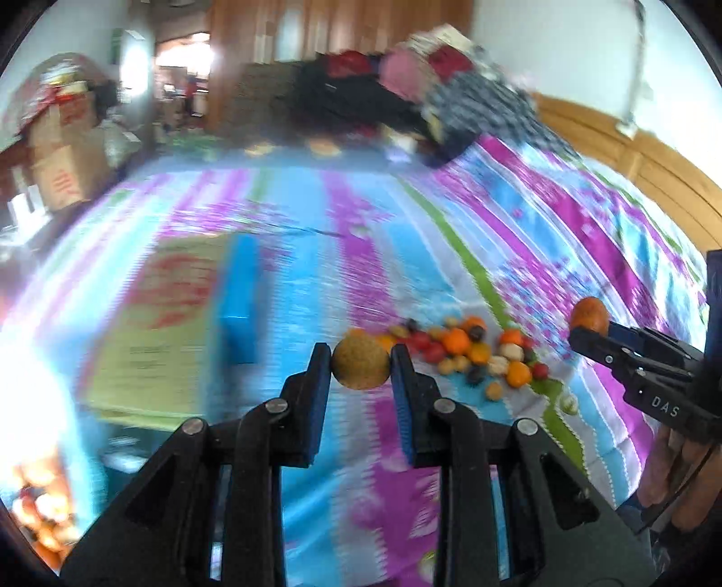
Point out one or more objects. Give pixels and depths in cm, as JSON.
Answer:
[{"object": "tan-green ball", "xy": [360, 365], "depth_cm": 11.4}, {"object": "bed", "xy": [361, 280], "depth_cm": 47.0}, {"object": "boxes", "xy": [235, 298], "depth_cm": 28.2}]

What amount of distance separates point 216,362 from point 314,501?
0.530 ft

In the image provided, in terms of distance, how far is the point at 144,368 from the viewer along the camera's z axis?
0.17m

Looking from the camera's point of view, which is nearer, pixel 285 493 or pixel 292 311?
pixel 285 493

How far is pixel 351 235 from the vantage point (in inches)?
22.73

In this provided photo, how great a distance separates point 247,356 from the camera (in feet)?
1.00

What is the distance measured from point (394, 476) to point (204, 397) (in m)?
0.20

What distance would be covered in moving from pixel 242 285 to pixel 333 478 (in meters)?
0.23

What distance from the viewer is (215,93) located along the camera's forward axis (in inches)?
54.39

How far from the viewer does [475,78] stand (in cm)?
94.2

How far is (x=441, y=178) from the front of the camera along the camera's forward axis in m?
0.94

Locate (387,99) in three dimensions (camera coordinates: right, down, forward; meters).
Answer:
(0.165, -1.006, 1.226)

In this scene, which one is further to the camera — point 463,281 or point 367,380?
point 463,281

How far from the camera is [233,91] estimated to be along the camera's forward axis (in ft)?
4.48

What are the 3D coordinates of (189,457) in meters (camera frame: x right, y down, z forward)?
(-0.043, 0.044, 0.051)

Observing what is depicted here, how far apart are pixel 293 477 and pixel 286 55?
83.04 inches

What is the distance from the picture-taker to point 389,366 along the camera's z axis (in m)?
0.12

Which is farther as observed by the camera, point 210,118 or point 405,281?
point 210,118
